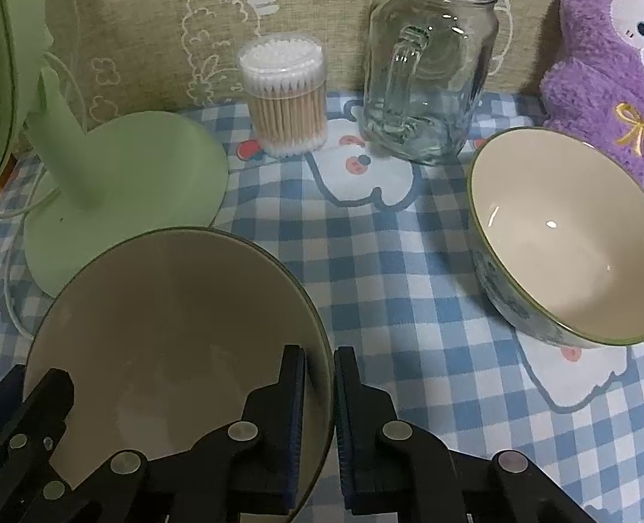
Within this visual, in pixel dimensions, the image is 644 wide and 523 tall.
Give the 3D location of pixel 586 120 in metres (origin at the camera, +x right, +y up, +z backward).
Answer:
(0.189, 0.101, -0.204)

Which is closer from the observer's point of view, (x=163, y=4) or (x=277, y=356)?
(x=277, y=356)

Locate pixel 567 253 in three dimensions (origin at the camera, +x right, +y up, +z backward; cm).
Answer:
(14.5, 0.5, -18.6)

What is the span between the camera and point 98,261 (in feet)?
0.454

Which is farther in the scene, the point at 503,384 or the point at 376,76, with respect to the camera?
the point at 376,76

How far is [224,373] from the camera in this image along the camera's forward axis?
0.154 metres

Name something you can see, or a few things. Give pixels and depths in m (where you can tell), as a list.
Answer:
- green fan (118, 188): 0.222 m
- lidded glass jar (431, 60)
- purple plush toy (628, 73)
- tabletop (410, 273): 0.208 m

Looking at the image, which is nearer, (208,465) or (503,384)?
(208,465)

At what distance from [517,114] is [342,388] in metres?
0.299

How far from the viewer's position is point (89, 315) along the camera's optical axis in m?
0.139

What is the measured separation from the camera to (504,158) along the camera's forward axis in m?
0.173

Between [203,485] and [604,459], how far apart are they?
0.212 m

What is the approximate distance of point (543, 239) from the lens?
19.0cm

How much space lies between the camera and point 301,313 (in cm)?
12.5

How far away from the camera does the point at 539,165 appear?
0.585 feet

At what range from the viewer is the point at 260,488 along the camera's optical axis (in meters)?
0.062

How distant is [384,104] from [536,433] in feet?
0.687

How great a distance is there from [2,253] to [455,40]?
0.358m
